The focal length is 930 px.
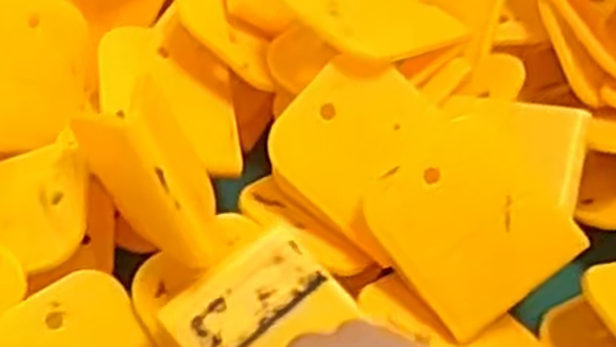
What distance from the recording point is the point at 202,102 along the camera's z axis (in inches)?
12.64

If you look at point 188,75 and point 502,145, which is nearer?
point 502,145

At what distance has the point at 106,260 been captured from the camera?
1.000ft

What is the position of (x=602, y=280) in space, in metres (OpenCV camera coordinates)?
(0.088, 0.033, 0.296)

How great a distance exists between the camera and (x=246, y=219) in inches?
11.49

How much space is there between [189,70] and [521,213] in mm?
121

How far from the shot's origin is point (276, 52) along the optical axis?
32.2 cm

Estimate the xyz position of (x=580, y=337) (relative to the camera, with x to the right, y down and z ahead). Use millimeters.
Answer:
(86, 53, 310)

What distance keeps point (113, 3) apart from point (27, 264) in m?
0.110

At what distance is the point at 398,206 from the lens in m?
0.279

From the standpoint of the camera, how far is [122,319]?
27.7 cm

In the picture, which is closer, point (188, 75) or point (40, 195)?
point (40, 195)

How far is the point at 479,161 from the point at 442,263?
33 millimetres

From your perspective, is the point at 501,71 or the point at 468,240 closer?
the point at 468,240

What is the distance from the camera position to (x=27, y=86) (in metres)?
0.310

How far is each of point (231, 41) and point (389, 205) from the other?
0.272ft

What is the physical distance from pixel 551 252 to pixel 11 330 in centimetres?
16.1

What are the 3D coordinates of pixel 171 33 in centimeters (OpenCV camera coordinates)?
(-4.8, -4.9, 32.7)

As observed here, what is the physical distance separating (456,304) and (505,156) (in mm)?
47

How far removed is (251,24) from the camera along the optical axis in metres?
0.325

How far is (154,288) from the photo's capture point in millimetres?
279
